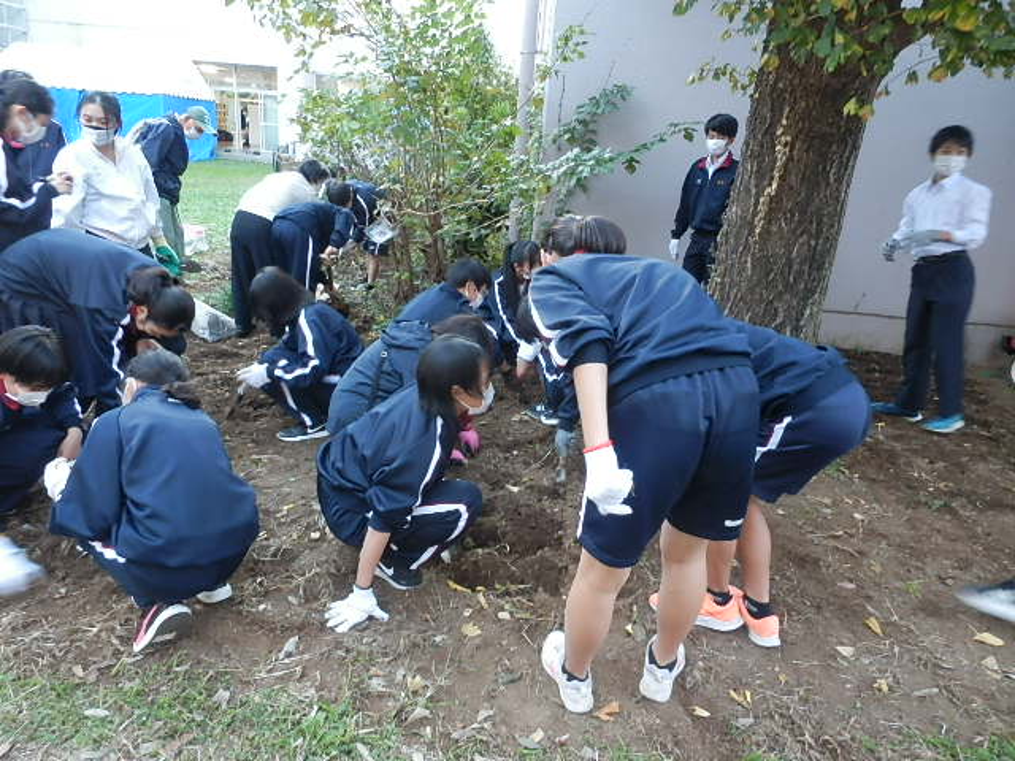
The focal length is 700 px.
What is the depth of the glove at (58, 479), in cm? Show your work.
Opposite edges: (67, 458), (52, 500)
Physical size ≈ 14.0 cm
Size in the image = √((67 − 52)² + (500 − 458)²) = 45 px
Depth = focal length × physical size / size in the image = 700 × 14.0 / 45 = 217.8 cm
